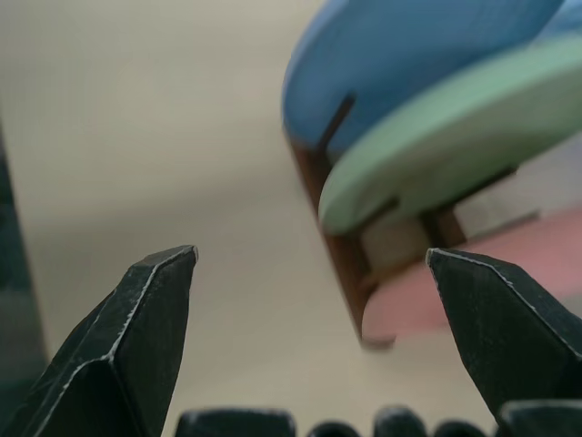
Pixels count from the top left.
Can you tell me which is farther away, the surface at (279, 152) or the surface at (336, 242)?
The surface at (279, 152), by depth.
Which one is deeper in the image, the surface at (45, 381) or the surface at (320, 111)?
The surface at (320, 111) is the more distant one.
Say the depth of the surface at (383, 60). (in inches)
About 7.9 inches from the camera.
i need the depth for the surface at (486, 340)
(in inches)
It's 3.0 inches away.
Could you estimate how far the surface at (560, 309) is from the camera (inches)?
2.6 inches from the camera.
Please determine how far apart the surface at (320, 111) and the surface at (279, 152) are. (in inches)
Looks like 3.2 inches.
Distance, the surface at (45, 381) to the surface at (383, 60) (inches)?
Approximately 8.1 inches.
